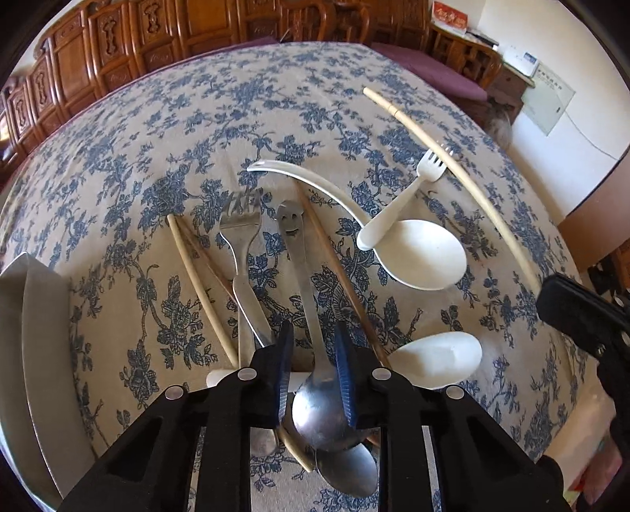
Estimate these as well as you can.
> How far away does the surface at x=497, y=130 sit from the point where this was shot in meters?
1.001
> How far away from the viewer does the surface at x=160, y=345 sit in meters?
0.122
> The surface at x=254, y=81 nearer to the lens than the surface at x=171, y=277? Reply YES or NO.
NO
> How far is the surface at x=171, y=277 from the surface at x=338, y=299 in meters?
0.110
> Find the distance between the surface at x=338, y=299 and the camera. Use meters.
0.143
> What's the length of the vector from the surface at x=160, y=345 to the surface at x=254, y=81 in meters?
0.346
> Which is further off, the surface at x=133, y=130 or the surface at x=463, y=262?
surface at x=133, y=130
